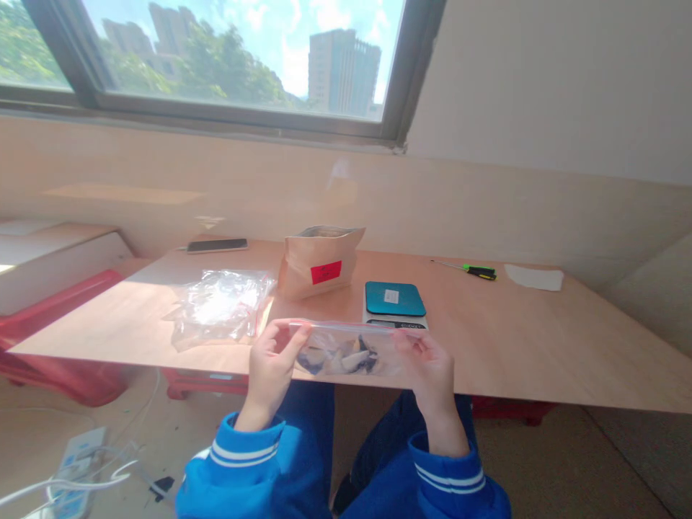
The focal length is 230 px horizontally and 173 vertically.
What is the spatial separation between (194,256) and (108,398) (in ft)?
2.411

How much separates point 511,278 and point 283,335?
69.4 centimetres

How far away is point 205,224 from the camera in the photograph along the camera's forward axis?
84.2 cm

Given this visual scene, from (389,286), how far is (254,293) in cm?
31.0

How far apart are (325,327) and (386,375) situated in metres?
0.128

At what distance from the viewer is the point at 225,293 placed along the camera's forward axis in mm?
481

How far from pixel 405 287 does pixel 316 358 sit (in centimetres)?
33.6

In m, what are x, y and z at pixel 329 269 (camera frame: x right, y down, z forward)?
(-0.033, 0.026, 0.468)

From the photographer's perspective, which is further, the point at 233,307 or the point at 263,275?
the point at 263,275

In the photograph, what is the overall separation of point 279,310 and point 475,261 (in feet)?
2.140

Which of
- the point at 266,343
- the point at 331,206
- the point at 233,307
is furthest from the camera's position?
the point at 331,206

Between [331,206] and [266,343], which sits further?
[331,206]

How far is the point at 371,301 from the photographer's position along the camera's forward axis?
0.507 metres

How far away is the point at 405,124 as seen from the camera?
53.6cm

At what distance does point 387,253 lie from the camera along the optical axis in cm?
78.0

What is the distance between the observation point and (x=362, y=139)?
0.565 meters

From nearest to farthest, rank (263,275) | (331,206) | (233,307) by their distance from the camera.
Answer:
(233,307)
(263,275)
(331,206)

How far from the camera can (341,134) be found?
56.4 cm

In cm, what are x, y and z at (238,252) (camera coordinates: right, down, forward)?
(-32.3, -2.6, 70.3)

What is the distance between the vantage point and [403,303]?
503 millimetres

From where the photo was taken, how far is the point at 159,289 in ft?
1.784

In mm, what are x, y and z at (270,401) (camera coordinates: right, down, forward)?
(-77, 192, 233)
